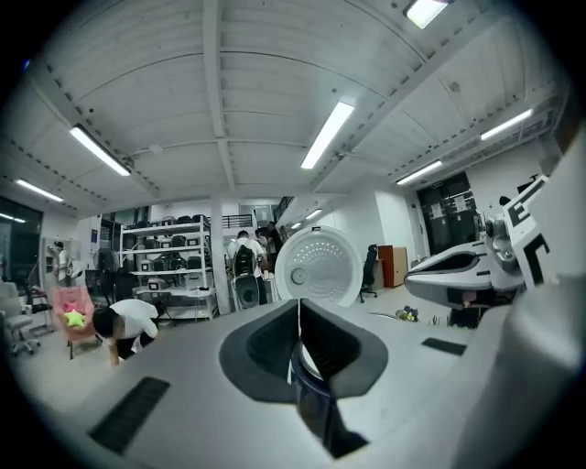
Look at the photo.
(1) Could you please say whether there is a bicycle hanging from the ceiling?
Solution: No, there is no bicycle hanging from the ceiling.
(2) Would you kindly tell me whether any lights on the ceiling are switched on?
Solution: Yes, several long ceiling lights are glowing.
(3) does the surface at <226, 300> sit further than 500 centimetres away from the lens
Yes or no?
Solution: No
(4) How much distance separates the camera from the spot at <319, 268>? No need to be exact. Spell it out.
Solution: Thirty-eight centimetres
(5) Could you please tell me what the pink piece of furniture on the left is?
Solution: A chair
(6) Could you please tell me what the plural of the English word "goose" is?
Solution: The plural of "goose" is "geese".
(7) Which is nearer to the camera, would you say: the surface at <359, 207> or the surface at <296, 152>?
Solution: The surface at <296, 152>
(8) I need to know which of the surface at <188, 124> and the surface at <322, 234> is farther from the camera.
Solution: The surface at <188, 124>
